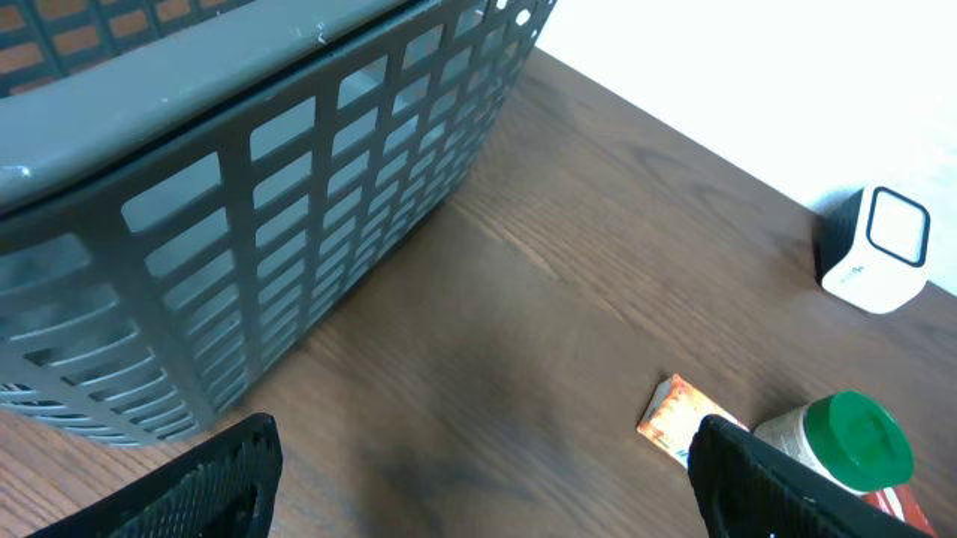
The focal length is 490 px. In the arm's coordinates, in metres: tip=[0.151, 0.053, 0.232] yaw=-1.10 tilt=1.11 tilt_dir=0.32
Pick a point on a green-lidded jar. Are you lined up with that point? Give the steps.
Green-lidded jar: at (845, 441)
Going straight down, the gripper lands: below the picture
Error right in the picture ≈ 0.305 m
Error up in the picture ≈ 0.073 m
Picture right, in the arm's axes = (cos(yaw), sin(yaw)) = (cos(-1.10), sin(-1.10)) = (0.454, -0.891)
Picture up, in the arm's axes = (-sin(yaw), cos(yaw)) = (0.891, 0.454)
Move = error right * picture right + error up * picture up = 0.305 * (0.454, -0.891) + 0.073 * (0.891, 0.454) = (0.204, -0.239) m
Goal = tip + move = (0.151, 0.053) + (0.204, -0.239) = (0.355, -0.186) m
Distance to move = sqrt(0.204^2 + (-0.239)^2) = 0.314 m
Lined up (within 0.02 m)? 0.314 >= 0.02, so no
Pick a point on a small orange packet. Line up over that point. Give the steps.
Small orange packet: at (676, 414)
Going straight down, the gripper lands: below the picture
Error right in the picture ≈ 0.214 m
Error up in the picture ≈ 0.099 m
Picture right, in the arm's axes = (cos(yaw), sin(yaw)) = (cos(-1.10), sin(-1.10)) = (0.454, -0.891)
Picture up, in the arm's axes = (-sin(yaw), cos(yaw)) = (0.891, 0.454)
Move = error right * picture right + error up * picture up = 0.214 * (0.454, -0.891) + 0.099 * (0.891, 0.454) = (0.185, -0.146) m
Goal = tip + move = (0.151, 0.053) + (0.185, -0.146) = (0.336, -0.093) m
Distance to move = sqrt(0.185^2 + (-0.146)^2) = 0.236 m
Lined up to begin with (within 0.02 m)? 0.236 >= 0.02, so no
